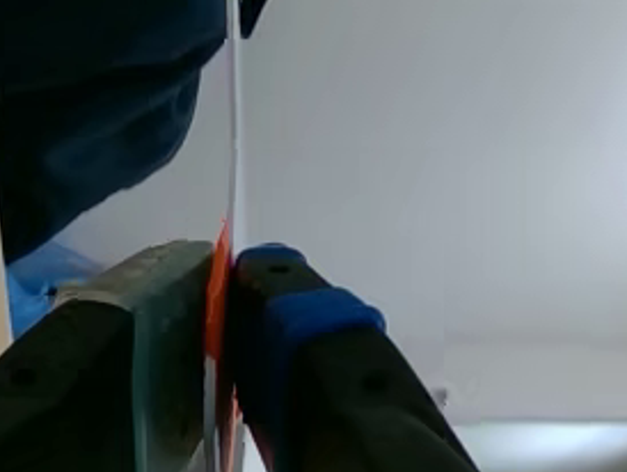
Which is more close to camera, pixel (x=548, y=1) or pixel (x=117, y=46)? Format: JSON
=> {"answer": "pixel (x=117, y=46)"}
Which is more close to camera, pixel (x=445, y=8) or pixel (x=440, y=461)? Format: JSON
=> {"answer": "pixel (x=440, y=461)"}
Which is more close to camera, pixel (x=399, y=237) or pixel (x=511, y=447)? Format: JSON
=> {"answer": "pixel (x=399, y=237)"}
Pixel (x=582, y=237) is how far from the camera in m? Format: JSON
=> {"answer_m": 1.97}
